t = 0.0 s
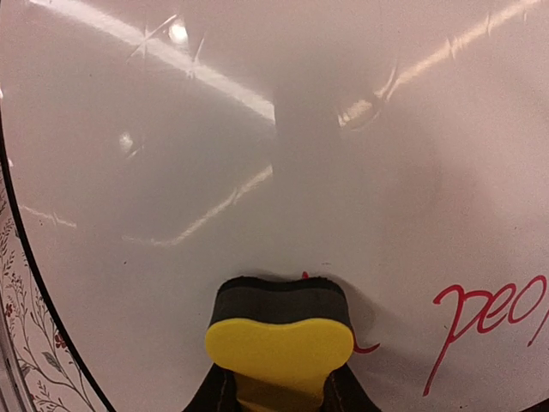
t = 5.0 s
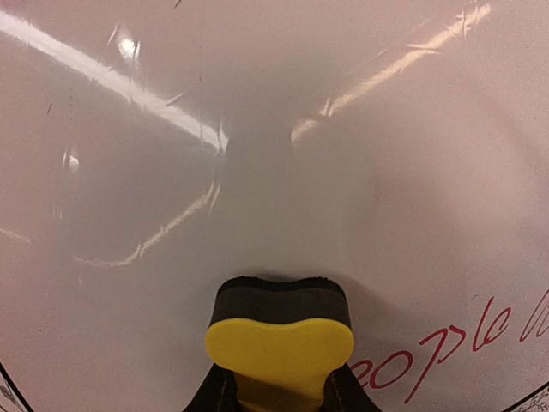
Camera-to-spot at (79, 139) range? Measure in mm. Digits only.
80

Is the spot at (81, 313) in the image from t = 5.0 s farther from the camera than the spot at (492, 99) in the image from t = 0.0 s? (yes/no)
yes

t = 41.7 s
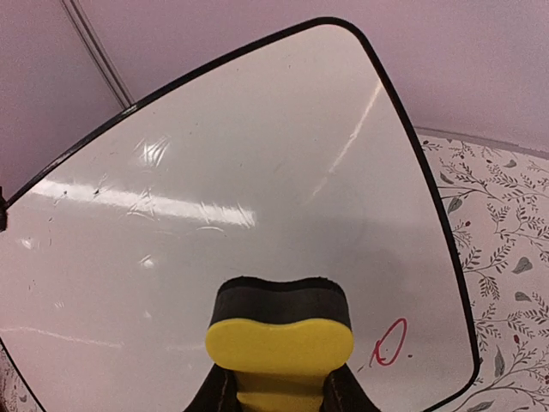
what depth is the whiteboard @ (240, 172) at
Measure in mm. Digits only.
169

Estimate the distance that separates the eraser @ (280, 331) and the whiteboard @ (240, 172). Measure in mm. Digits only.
118

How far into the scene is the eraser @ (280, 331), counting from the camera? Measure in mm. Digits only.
64

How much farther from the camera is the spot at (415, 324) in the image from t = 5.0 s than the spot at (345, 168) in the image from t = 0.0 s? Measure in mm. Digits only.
21

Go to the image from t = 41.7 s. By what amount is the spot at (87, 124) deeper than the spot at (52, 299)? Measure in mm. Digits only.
444

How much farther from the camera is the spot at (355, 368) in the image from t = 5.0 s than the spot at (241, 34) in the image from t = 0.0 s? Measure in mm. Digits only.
30

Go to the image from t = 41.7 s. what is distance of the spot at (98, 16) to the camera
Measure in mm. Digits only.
492

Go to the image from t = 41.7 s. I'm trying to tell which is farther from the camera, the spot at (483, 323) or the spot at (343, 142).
spot at (483, 323)

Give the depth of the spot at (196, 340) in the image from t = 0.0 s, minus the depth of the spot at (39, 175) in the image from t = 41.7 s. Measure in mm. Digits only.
-70

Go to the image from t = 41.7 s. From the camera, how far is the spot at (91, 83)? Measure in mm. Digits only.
604

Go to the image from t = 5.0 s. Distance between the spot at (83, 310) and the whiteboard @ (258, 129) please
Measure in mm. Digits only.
94

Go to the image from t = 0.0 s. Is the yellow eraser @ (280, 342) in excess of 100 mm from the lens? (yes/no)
no

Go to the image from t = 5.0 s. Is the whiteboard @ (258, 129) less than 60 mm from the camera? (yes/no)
no

